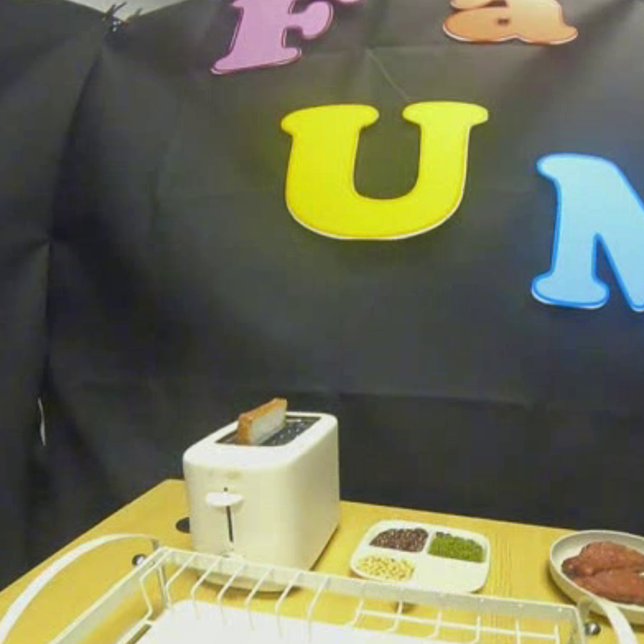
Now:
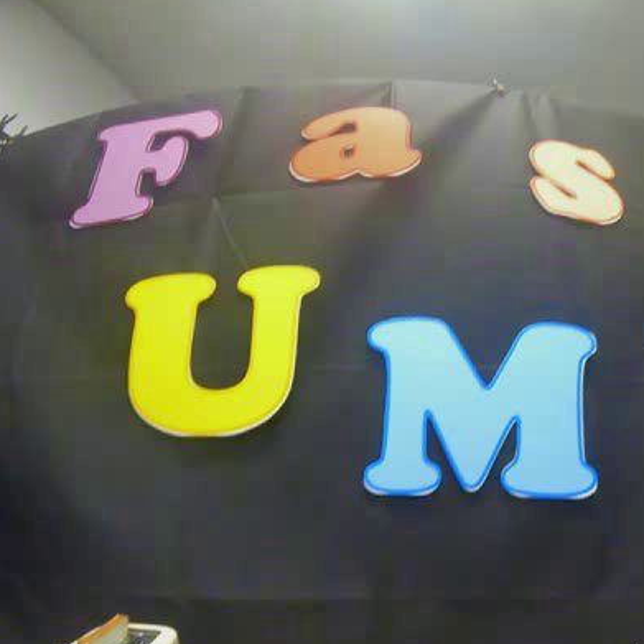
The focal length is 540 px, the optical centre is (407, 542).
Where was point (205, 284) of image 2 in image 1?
[367, 113]
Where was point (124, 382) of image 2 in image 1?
[280, 193]
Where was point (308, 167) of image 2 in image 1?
[463, 29]
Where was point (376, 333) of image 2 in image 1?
[546, 164]
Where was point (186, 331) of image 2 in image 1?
[349, 150]
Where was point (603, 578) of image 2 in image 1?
out of view
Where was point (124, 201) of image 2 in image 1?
[270, 51]
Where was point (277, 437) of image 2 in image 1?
[442, 247]
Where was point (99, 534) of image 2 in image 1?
[249, 337]
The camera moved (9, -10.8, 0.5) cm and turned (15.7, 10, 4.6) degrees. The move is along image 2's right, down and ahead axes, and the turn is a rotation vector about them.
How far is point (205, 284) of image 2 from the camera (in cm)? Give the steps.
In image 1: (367, 113)
Lens distortion: too large to triangulate
Depth ≈ 70.8 cm
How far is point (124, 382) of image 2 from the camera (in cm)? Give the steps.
In image 1: (280, 193)
Lens distortion: too large to triangulate
Depth ≈ 71.4 cm
